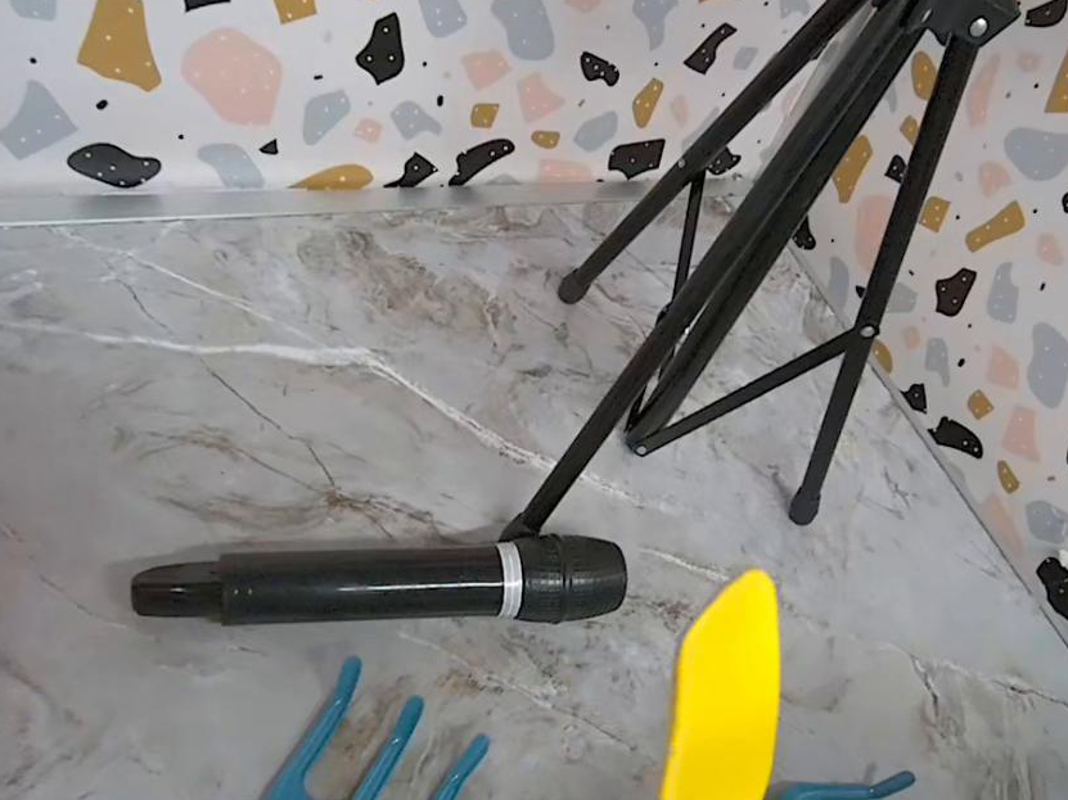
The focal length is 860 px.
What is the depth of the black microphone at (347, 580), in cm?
40.1
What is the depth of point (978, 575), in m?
0.634
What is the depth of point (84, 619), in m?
0.381
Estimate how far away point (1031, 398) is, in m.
0.699
